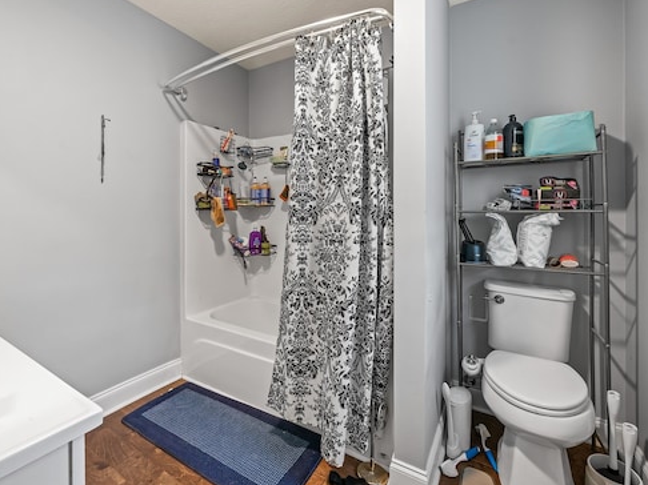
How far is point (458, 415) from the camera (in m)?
1.64
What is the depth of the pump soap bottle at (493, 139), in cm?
184.2
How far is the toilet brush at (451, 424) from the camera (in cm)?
163.1
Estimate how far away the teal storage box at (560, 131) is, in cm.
165.1
